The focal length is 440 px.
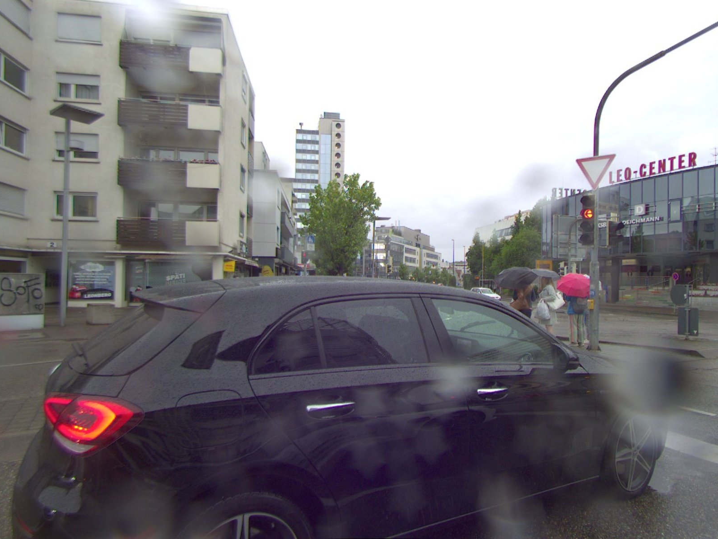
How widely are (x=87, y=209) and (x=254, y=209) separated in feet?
38.5

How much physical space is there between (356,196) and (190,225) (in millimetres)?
12131

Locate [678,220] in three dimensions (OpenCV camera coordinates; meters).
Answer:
(28.71, -4.24, 38.49)

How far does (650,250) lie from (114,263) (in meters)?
47.1

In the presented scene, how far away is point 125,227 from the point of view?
71.6 ft

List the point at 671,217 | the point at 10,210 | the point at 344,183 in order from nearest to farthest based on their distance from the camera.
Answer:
the point at 10,210, the point at 344,183, the point at 671,217

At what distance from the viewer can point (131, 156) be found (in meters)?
21.8

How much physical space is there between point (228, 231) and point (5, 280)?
12.5 m

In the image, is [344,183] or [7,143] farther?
[344,183]

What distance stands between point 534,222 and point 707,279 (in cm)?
3515

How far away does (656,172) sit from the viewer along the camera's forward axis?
9.06 m

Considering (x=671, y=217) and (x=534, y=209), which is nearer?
(x=671, y=217)

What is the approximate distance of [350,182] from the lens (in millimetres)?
31553

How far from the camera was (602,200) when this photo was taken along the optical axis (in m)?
9.88

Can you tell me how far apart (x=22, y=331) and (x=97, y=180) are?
11.5 meters

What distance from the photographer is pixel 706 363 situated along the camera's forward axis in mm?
7981

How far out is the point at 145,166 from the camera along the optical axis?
2185cm

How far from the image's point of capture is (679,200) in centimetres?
3852

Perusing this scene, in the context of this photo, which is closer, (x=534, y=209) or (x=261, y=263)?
(x=261, y=263)

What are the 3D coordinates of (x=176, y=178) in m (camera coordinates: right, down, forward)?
(-8.97, -4.31, 22.22)

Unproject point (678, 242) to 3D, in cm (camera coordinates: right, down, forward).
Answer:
(2868, -235, 3848)

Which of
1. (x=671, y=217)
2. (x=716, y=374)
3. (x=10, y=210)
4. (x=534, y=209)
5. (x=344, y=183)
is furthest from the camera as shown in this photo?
(x=534, y=209)

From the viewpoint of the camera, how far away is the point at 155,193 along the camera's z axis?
77.8 feet
